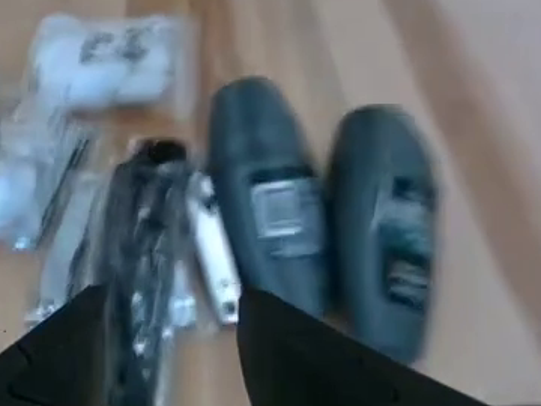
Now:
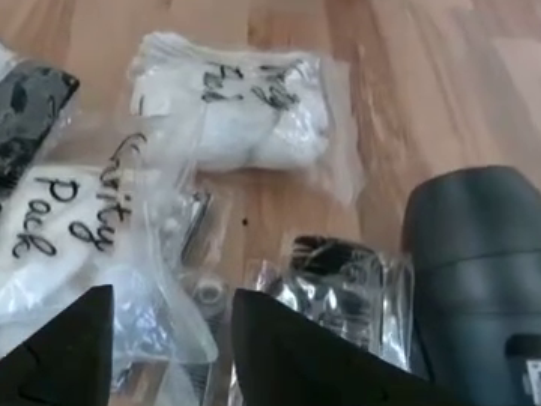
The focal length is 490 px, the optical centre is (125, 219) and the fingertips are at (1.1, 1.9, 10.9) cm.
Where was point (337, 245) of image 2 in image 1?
[162, 143]
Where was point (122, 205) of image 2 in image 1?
[0, 143]
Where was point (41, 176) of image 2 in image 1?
out of view
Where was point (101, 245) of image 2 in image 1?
out of view
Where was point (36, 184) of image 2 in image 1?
out of view
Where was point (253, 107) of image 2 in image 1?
[115, 62]
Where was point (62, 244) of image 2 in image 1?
out of view
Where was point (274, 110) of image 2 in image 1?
[130, 62]
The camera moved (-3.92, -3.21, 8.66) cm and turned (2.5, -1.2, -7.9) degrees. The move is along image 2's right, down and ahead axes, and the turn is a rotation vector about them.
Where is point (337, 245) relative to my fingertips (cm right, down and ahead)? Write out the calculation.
In image 1: (162, 143)
Lens distortion: small
With the camera's turn undone = (162, 143) rotated by (-2.5, 1.2, 7.9) degrees = (181, 171)
Shift in x = 181 - 337 = -156 px
Pixels from centre = 181 - 125 = 56 px
Depth = (focal length · move right - pixels from centre · move ahead) / shift = (490 · (-3.92) - 56 · 8.66) / (-156) = (-1920.8 - 484.96) / (-156) = -2405.76 / (-156) = 15.4 cm
Right of the camera = (x - centre x) · depth / focal length = (337 - 125) · 15.4 / 490 = 6.7 cm
Down from the camera = (y - centre y) · depth / focal length = (245 - 219) · 15.4 / 490 = 0.8 cm
From the fingertips = (right, down, depth) - fingertips = (6.7, 0.8, 15.4) - (1.1, 1.9, 10.9) = (5.6, -1.1, 4.5) cm
Would closing now pinch that exact spot? no
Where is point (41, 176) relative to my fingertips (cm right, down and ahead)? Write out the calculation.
In image 1: out of view, so can't triangulate
Depth by eye ≈ 15.1 cm
Right of the camera = (x - centre x) · depth / focal length = (41 - 125) · 15.1 / 490 = -2.6 cm
Down from the camera = (y - centre y) · depth / focal length = (176 - 219) · 15.1 / 490 = -1.3 cm
From the fingertips = (right, down, depth) - fingertips = (-2.6, -1.3, 15.1) - (1.1, 1.9, 10.9) = (-3.7, -3.2, 4.2) cm
Would closing now pinch that exact spot? no
